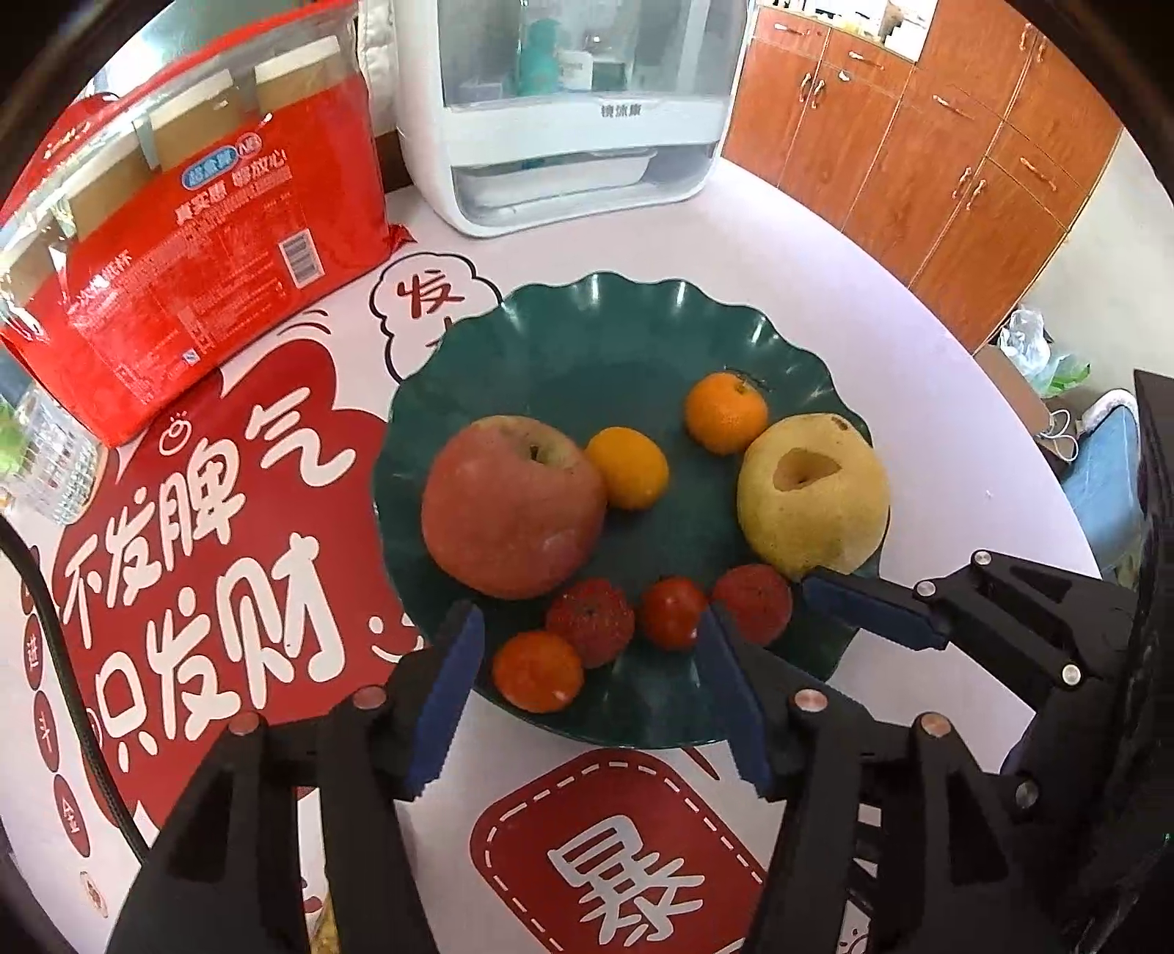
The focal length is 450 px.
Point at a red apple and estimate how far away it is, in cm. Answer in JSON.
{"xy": [515, 505], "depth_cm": 14.2}
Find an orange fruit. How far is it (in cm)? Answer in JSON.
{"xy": [727, 412], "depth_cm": 19.3}
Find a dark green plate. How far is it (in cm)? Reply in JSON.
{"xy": [596, 352], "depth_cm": 23.6}
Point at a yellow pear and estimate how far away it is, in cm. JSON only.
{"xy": [813, 485], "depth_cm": 15.4}
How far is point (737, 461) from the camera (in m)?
0.212
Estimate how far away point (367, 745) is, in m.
0.063
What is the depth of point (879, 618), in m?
0.124
